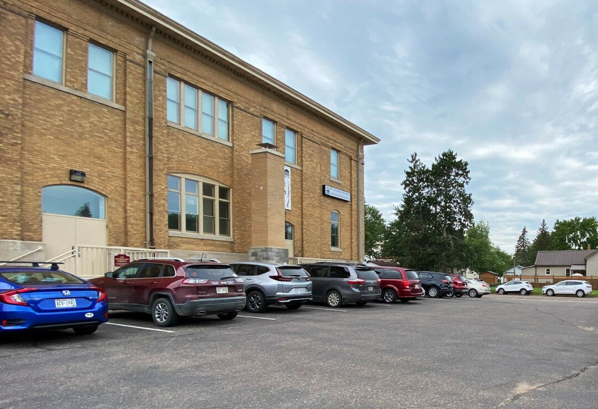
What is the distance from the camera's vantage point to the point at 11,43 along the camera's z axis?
14.3 meters

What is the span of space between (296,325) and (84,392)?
6.47 meters

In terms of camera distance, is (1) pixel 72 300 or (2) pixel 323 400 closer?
(2) pixel 323 400

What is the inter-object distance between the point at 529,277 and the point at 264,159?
53361 mm

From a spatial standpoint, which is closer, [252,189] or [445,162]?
[252,189]

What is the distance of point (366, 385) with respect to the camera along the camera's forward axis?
238 inches

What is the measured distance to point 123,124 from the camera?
1753cm

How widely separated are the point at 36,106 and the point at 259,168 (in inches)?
385

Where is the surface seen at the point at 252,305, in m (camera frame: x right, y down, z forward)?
(-1.29, 2.80, 14.31)

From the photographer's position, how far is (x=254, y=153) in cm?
2277

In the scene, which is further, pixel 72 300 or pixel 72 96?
pixel 72 96

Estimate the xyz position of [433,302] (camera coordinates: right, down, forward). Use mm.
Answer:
(5731, 4154, 21844)

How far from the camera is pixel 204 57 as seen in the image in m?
20.9

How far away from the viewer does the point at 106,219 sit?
16.7 m

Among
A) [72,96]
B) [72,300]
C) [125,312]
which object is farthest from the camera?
[72,96]

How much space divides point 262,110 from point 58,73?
404 inches

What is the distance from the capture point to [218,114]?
2194 cm

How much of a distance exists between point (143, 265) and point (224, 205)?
1047cm

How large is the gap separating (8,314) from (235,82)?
16.4 m

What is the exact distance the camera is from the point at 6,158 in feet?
45.6

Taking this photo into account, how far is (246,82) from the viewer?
2322 centimetres

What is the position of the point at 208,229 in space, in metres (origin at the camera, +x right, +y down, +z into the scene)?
(-3.71, 1.01, 21.08)

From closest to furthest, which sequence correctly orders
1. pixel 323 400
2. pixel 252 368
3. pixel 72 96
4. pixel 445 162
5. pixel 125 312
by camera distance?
pixel 323 400 < pixel 252 368 < pixel 125 312 < pixel 72 96 < pixel 445 162
